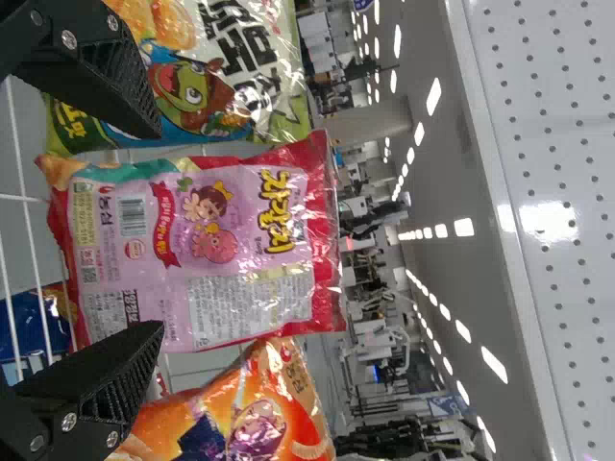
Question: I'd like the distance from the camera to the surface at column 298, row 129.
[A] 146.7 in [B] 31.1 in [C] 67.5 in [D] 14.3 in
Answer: D

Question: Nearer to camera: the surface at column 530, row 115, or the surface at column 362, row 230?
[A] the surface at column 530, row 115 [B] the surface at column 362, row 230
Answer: A

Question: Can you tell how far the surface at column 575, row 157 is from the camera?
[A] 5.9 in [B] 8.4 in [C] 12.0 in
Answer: C

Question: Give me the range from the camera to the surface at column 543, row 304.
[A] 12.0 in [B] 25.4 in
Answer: A

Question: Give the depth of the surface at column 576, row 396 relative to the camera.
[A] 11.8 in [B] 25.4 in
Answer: A

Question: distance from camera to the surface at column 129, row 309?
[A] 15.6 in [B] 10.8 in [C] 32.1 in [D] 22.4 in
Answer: B

